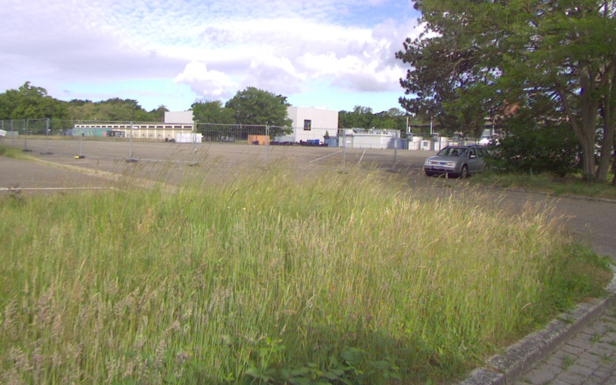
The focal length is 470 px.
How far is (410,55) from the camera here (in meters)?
26.7

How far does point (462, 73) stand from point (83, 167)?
20.9 m

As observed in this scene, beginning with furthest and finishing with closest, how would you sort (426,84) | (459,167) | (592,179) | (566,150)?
1. (426,84)
2. (459,167)
3. (566,150)
4. (592,179)

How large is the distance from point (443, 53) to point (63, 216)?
24080mm

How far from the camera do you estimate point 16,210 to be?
18.5ft

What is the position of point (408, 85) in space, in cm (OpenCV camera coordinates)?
(599, -626, 2920)

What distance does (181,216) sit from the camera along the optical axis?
5223mm

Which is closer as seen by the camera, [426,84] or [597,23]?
[597,23]

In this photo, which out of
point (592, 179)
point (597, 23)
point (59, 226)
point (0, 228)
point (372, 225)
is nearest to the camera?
point (0, 228)

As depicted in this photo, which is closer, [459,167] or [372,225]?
[372,225]

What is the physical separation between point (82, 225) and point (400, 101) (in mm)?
23818

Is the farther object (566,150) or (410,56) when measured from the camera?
(410,56)

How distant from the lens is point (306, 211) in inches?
213

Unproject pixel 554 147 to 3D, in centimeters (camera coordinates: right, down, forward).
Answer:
(918, -168, 1924)

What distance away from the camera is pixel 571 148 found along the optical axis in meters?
20.3

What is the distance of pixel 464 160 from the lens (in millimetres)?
21855

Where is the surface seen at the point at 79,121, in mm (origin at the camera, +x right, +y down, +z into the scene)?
(-12159, -3596, 23735)

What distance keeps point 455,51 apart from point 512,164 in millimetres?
9321

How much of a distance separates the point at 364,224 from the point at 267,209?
58.0 inches

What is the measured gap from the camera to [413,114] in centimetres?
2731

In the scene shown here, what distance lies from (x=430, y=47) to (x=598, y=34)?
1024 centimetres

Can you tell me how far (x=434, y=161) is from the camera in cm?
2220

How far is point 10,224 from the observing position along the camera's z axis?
15.9ft
